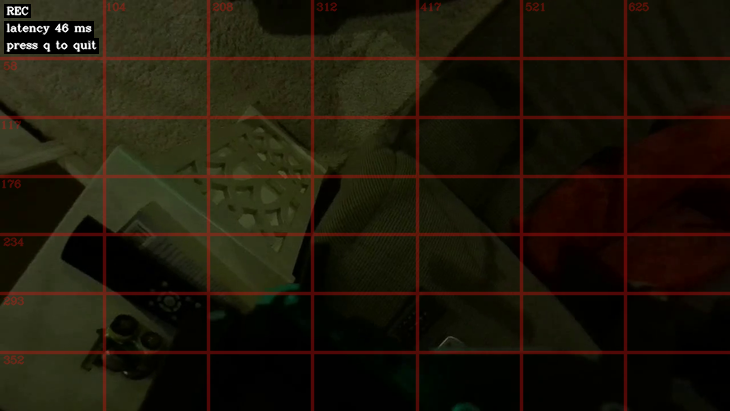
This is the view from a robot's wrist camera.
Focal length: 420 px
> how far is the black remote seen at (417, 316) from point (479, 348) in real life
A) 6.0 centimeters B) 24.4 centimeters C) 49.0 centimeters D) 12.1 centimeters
D
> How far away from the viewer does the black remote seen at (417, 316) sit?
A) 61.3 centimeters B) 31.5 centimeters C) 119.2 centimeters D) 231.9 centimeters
A
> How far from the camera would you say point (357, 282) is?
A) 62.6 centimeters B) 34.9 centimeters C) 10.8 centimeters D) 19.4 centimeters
A
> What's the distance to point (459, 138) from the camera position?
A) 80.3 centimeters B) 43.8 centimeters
A
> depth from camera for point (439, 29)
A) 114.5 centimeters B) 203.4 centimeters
A
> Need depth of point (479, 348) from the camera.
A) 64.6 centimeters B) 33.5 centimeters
A
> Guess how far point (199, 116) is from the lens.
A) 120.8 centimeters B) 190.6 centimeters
A
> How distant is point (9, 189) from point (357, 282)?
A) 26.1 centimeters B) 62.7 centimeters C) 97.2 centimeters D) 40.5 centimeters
C
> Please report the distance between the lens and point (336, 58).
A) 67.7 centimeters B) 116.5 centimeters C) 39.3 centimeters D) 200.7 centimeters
B
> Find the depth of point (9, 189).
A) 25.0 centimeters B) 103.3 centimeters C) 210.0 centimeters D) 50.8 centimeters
B
